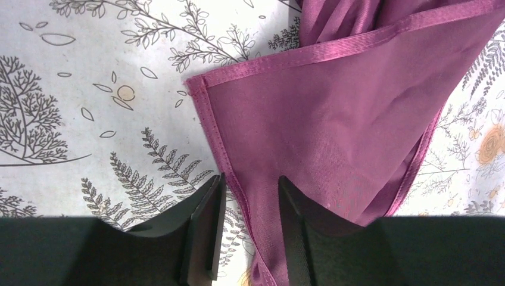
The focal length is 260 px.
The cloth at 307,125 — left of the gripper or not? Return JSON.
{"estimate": false}

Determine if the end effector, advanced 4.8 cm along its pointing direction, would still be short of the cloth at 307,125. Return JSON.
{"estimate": false}

